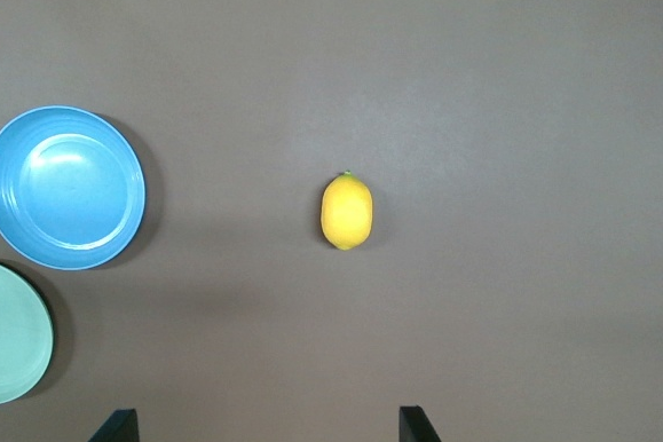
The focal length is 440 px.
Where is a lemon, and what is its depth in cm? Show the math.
Location: (346, 199)
Opposite edges: (346, 172), (346, 250)
Span in the image = 250 − 172 = 78 px
Real span ≈ 9.1 cm
Distance from the camera = focal length × real span ÷ span in the image = 440 × 9.1 ÷ 78 = 51.3 cm
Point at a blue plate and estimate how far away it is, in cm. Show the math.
Location: (63, 176)
Opposite edges: (4, 127), (124, 248)
Span in the image = √((124 − 4)² + (248 − 127)²) = 170 px
Real span ≈ 19.8 cm
Distance from the camera = focal length × real span ÷ span in the image = 440 × 19.8 ÷ 170 = 51.2 cm
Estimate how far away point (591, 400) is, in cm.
59.6
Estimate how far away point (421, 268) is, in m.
0.57
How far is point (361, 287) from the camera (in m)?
0.58
